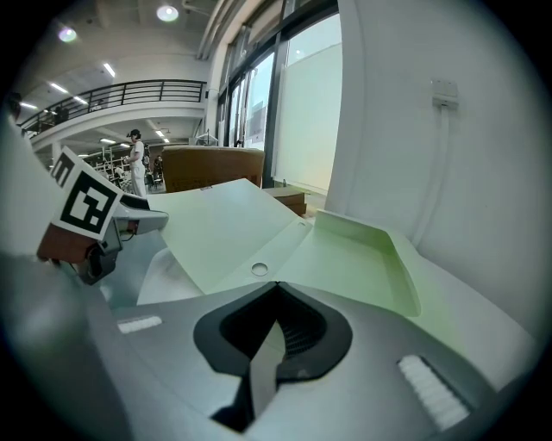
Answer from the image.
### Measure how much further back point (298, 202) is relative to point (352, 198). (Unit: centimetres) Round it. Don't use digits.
Nine centimetres.

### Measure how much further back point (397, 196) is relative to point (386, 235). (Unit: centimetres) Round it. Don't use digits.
Eight centimetres.

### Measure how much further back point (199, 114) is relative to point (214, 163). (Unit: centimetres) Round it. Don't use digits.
Two hundred seventy-six centimetres.

